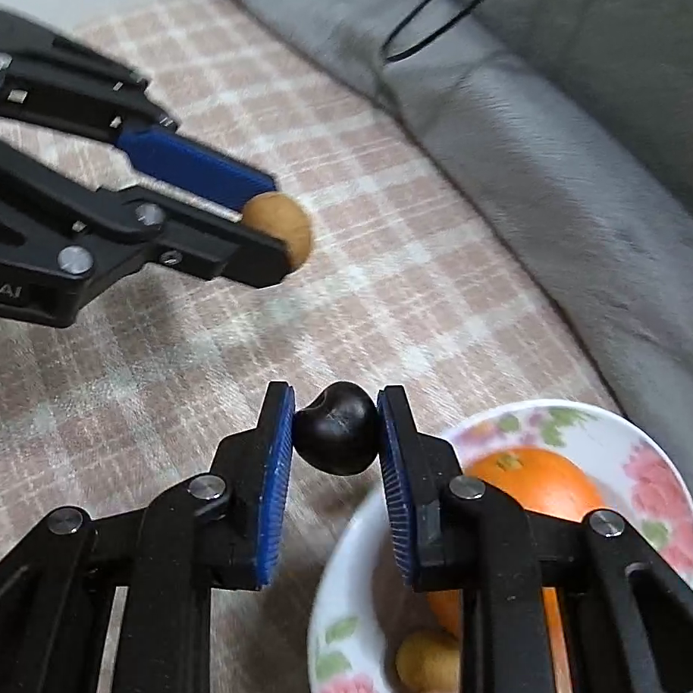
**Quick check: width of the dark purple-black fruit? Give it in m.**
around 0.022 m

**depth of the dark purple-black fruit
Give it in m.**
around 0.108 m

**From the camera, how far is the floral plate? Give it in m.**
around 0.154 m

